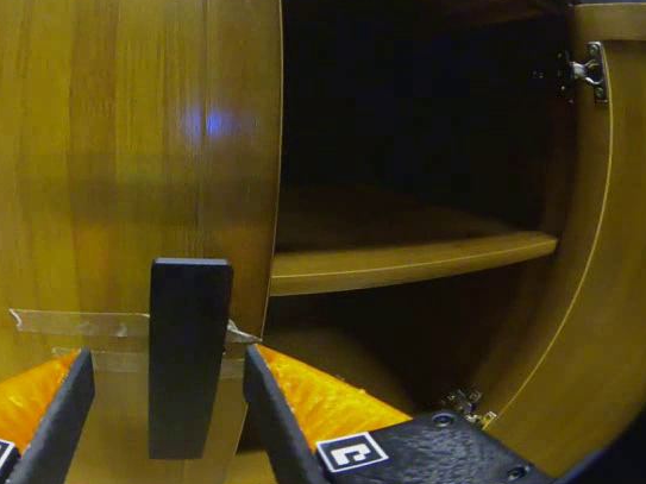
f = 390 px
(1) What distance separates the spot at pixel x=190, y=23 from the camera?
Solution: about 122mm
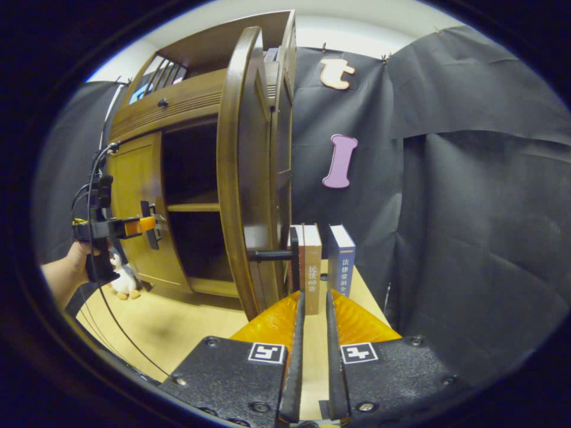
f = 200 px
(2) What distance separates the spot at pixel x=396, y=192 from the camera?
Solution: about 956mm
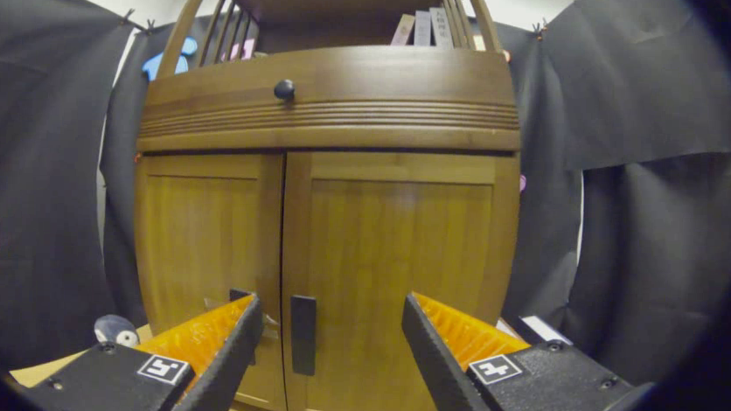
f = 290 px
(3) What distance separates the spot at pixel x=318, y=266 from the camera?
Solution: about 322mm
